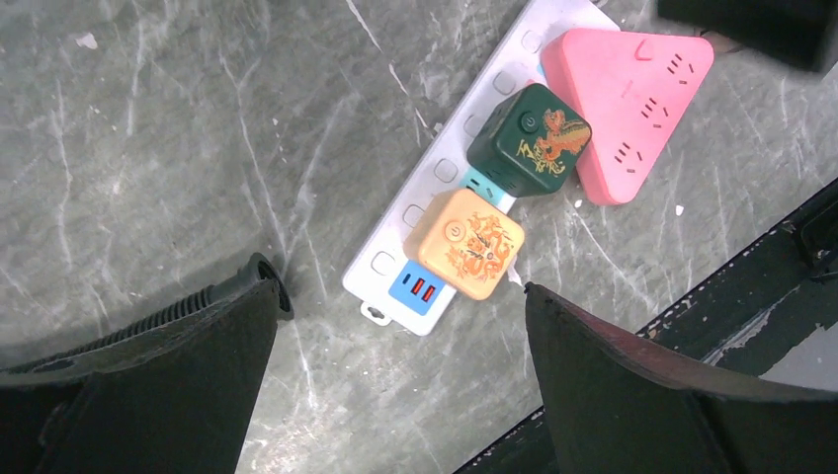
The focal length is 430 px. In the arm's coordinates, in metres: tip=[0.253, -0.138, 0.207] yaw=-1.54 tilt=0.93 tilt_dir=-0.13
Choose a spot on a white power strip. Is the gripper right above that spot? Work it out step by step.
White power strip: pixel (379, 267)
Going straight down, the gripper lands at: (362, 268)
Offset right in the image ≈ 0.012 m
Offset up in the image ≈ 0.001 m
Image right, in the arm's axes = (cos(yaw), sin(yaw)) = (cos(-1.54), sin(-1.54)) = (0.031, -1.000)
Image up, in the arm's axes = (-sin(yaw), cos(yaw)) = (1.000, 0.031)
Move = offset right × image right + offset up × image up = 0.012 × (0.031, -1.000) + 0.001 × (1.000, 0.031) = (0.001, -0.012) m
New position = tip + move = (0.253, -0.138) + (0.001, -0.012) = (0.254, -0.150) m
Distance to move = √(0.001² + (-0.012)²) = 0.012 m
Lined up (within 0.02 m)? 0.012 < 0.02, so yes
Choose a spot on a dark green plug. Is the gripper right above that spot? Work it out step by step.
Dark green plug: pixel (534, 137)
Going straight down, the gripper lands at: (362, 268)
Offset right in the image ≈ 0.103 m
Offset up in the image ≈ 0.087 m
Image right, in the arm's axes = (cos(yaw), sin(yaw)) = (cos(-1.54), sin(-1.54)) = (0.031, -1.000)
Image up, in the arm's axes = (-sin(yaw), cos(yaw)) = (1.000, 0.031)
Move = offset right × image right + offset up × image up = 0.103 × (0.031, -1.000) + 0.087 × (1.000, 0.031) = (0.090, -0.100) m
New position = tip + move = (0.253, -0.138) + (0.090, -0.100) = (0.343, -0.238) m
Distance to move = √(0.090² + (-0.100)²) = 0.135 m
Lined up (within 0.02 m)? 0.135 ≥ 0.02, so no
